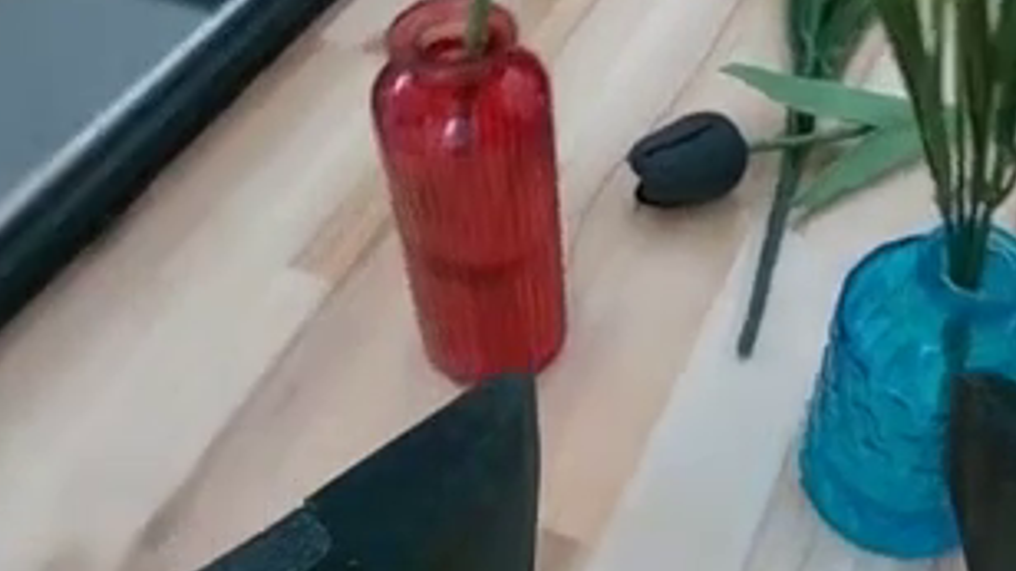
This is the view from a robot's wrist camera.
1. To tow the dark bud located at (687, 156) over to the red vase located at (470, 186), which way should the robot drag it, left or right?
left
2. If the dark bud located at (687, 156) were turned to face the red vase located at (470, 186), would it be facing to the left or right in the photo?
left
